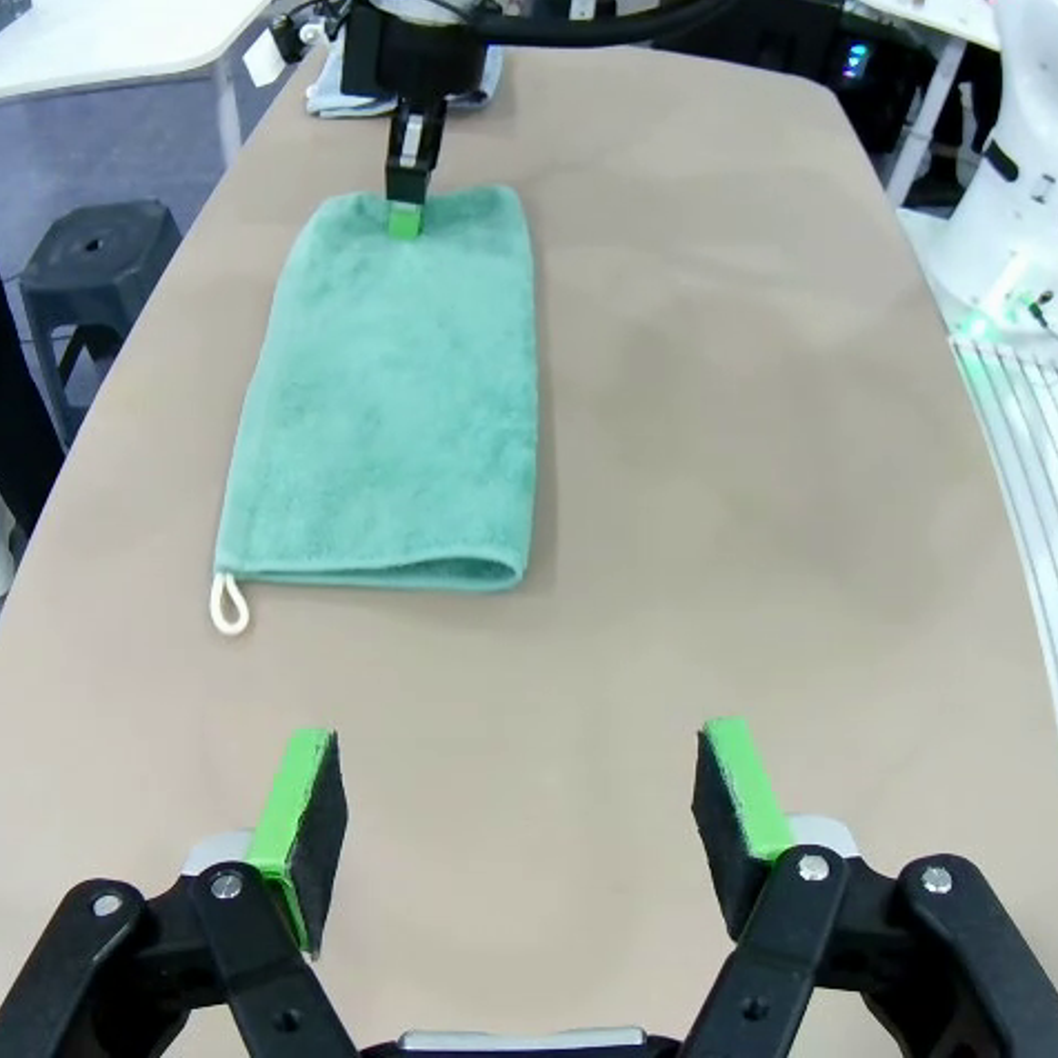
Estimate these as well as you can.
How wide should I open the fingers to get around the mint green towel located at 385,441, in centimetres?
Approx. 17.8cm.
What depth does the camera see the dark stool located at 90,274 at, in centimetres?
Approx. 122.5cm.
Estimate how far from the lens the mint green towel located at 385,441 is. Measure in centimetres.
Approx. 45.8cm.
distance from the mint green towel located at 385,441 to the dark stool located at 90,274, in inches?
Approx. 43.3in.
